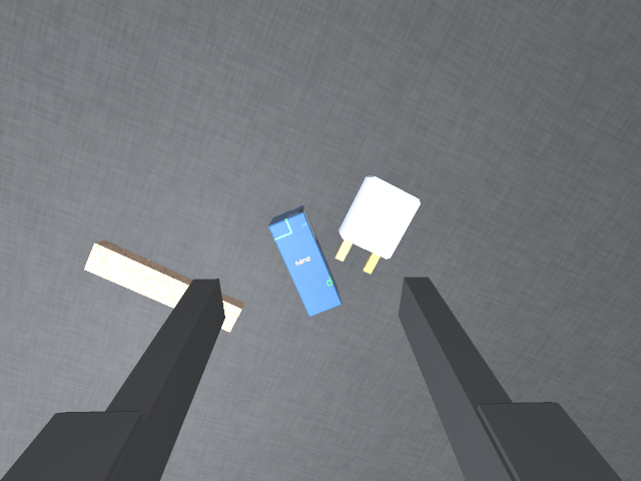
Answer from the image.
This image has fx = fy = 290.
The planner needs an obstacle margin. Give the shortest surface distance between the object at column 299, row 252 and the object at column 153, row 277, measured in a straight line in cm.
4.5
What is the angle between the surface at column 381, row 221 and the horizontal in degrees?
0
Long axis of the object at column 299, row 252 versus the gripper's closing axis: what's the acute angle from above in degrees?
68
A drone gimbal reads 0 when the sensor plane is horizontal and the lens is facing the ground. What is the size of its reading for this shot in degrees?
14
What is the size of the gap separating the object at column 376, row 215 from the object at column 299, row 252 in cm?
0.7
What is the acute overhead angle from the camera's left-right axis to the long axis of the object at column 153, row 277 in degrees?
29
